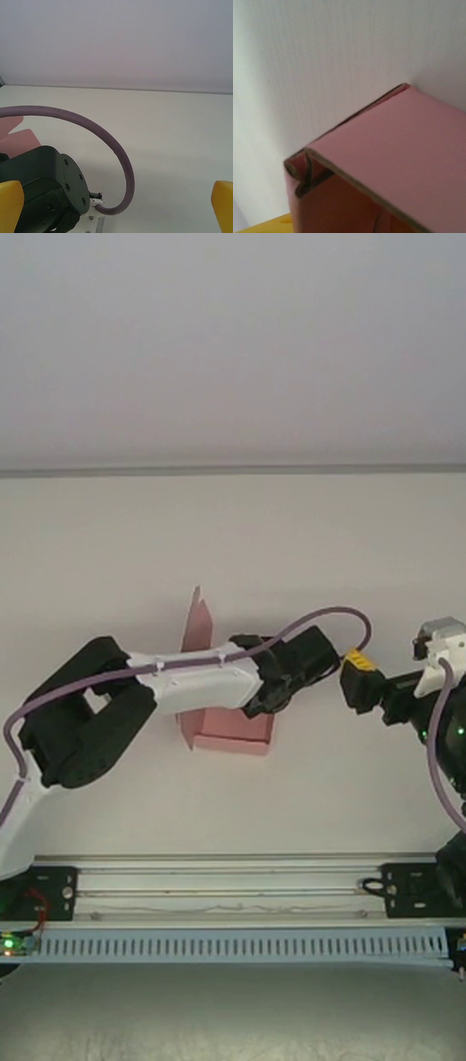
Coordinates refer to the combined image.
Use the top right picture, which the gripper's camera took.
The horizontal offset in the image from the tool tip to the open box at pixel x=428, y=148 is 1.8 centimeters right.
